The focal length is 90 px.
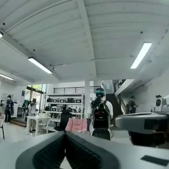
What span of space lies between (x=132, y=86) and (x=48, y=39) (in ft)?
17.30

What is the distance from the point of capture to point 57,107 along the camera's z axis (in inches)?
150.20

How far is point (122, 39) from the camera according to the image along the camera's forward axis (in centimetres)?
212.9

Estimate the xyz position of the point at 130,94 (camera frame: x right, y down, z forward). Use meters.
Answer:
(3.115, 0.612, 5.652)

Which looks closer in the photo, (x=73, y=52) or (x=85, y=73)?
(x=73, y=52)

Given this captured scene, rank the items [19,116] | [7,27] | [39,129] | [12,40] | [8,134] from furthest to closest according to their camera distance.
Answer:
1. [19,116]
2. [39,129]
3. [8,134]
4. [12,40]
5. [7,27]

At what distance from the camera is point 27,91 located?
4.29 metres

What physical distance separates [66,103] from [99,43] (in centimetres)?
274.0

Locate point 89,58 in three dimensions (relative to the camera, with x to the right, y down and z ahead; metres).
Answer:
(0.171, -0.883, 2.960)

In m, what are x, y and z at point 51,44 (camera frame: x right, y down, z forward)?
(-0.869, -1.141, 2.144)

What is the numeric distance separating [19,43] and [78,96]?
3078mm

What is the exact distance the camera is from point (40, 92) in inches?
175.68

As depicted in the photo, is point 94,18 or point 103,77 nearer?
point 94,18

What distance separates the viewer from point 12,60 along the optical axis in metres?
2.49

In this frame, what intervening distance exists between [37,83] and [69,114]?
262.6 cm

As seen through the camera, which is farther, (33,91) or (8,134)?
(33,91)

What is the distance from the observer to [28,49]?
2191mm

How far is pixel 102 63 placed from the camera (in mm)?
3318

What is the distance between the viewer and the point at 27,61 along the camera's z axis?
2718 mm

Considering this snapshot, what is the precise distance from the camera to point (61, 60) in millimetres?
2975

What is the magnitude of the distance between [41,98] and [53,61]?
2548 millimetres

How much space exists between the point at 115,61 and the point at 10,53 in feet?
12.09

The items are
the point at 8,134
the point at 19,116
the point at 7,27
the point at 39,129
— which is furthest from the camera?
the point at 19,116
